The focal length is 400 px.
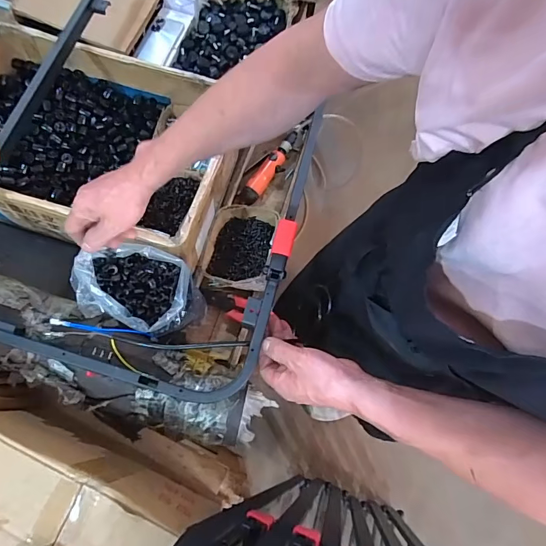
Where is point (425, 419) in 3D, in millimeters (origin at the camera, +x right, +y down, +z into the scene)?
(161, 155, 454)

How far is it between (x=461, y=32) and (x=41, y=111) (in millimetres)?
816

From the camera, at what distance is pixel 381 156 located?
159.8 cm

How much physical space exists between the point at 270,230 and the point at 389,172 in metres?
1.02

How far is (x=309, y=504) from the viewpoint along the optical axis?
113.8 cm

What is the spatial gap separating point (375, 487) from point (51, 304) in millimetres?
1183

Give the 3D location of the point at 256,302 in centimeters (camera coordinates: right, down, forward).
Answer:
(-2.6, 3.9, 55.5)

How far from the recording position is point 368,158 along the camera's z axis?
62.75 inches

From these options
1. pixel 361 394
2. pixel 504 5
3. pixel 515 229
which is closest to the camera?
pixel 504 5

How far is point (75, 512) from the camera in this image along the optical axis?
443mm

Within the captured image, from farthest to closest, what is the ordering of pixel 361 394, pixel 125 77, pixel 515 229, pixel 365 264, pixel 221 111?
pixel 125 77
pixel 365 264
pixel 361 394
pixel 221 111
pixel 515 229

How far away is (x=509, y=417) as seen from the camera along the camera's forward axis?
0.44 meters

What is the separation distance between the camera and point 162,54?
86.8 cm

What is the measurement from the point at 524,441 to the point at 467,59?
35.8cm

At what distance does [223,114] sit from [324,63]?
119mm

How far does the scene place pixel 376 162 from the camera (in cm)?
161.0

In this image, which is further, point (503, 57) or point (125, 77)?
point (125, 77)

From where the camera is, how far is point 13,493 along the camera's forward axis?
1.438 feet

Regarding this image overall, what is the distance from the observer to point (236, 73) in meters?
0.41

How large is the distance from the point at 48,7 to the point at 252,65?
0.74 meters

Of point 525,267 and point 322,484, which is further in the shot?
point 322,484

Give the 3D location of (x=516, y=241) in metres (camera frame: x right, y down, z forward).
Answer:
(0.181, -0.026, 0.315)

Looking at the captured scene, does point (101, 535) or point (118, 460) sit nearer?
point (101, 535)
